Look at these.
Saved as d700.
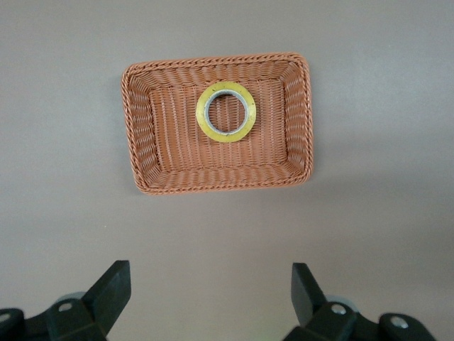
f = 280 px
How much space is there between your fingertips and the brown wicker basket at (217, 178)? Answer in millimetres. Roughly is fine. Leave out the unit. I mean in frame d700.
399
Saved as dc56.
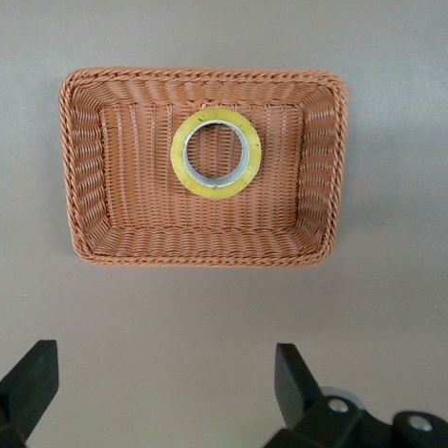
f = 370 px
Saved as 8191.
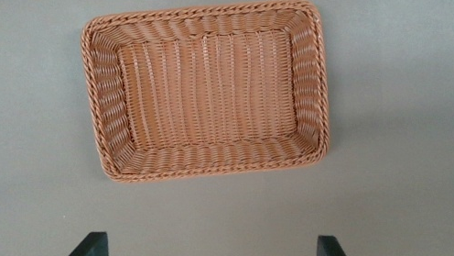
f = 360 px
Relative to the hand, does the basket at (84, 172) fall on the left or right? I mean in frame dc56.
left
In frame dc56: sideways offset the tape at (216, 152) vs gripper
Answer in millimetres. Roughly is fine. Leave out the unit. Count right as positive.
+44
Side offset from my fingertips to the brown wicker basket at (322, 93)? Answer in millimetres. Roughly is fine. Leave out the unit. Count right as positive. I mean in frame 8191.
+139
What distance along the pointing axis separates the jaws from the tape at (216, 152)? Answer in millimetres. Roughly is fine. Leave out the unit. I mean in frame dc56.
364
